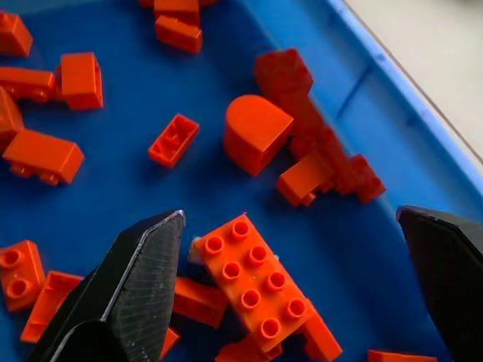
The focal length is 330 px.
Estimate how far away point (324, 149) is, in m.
0.19
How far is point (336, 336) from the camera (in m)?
0.17
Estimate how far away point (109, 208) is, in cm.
17.4
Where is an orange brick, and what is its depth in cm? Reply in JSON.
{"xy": [21, 267], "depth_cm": 14.8}
